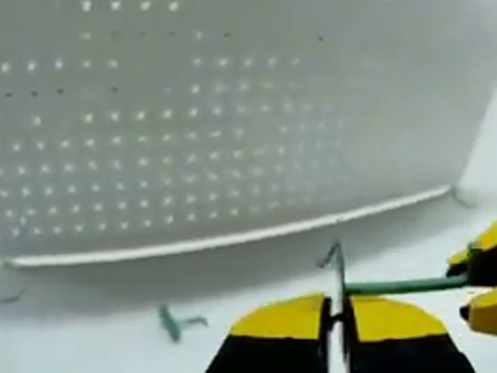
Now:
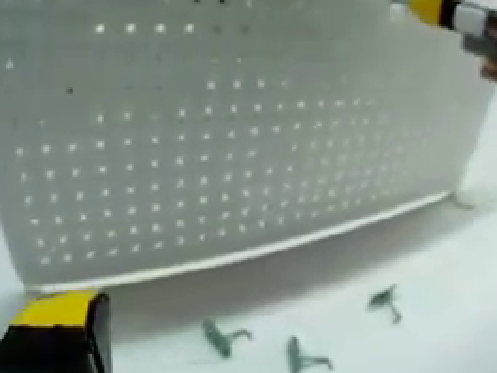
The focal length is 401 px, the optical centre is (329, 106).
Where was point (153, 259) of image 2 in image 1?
[121, 238]
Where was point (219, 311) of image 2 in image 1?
[181, 296]
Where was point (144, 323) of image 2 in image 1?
[103, 300]
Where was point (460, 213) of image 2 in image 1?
[460, 211]
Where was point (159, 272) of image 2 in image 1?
[127, 252]
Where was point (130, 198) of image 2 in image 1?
[94, 175]
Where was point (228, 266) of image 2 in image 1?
[198, 251]
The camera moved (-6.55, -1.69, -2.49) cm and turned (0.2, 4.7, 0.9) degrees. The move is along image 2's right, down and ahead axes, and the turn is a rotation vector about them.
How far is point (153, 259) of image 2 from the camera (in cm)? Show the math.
Match in image 1: (121, 238)
Lens distortion: too large to triangulate
Depth ≈ 38.6 cm
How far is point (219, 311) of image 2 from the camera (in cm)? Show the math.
Match in image 1: (181, 296)
Lens distortion: too large to triangulate
Depth ≈ 37.5 cm
